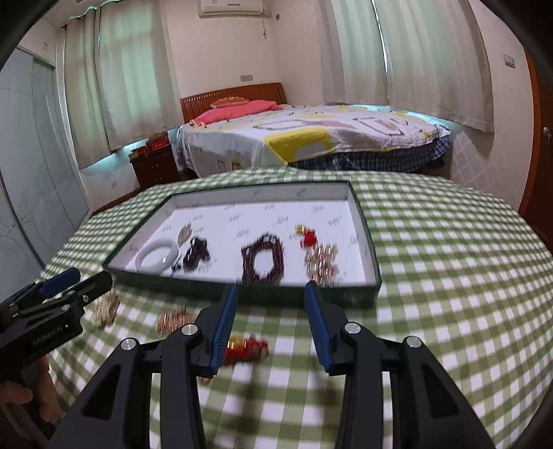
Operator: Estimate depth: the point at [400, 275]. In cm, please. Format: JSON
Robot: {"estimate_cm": 18.8}
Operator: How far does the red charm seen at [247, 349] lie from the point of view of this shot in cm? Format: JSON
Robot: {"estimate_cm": 14.5}
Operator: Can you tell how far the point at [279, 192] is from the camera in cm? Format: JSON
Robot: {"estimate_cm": 33.8}
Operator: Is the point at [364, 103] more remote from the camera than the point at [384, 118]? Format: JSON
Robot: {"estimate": true}
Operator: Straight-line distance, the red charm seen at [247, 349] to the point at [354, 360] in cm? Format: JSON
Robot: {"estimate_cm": 10.5}
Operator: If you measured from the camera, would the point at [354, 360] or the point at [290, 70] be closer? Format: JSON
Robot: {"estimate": "point at [354, 360]"}
